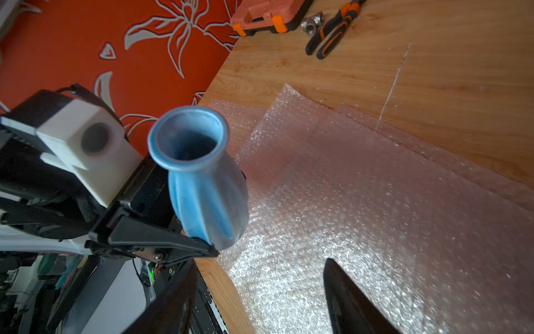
Measuring x from the photo's centre, increasing to the right, is the bubble wrap seen at (x=429, y=240)'s horizontal error negative or positive? Format: JSON
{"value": "positive"}
Would a rule saying the gripper must be to the left of the blue vase, in the camera's view, be satisfied? Format: JSON
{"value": "no"}
Suppose the left side of the image were blacked out. Would the part of the bubble wrap seen at (x=429, y=240) be hidden? Format: JSON
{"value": "no"}
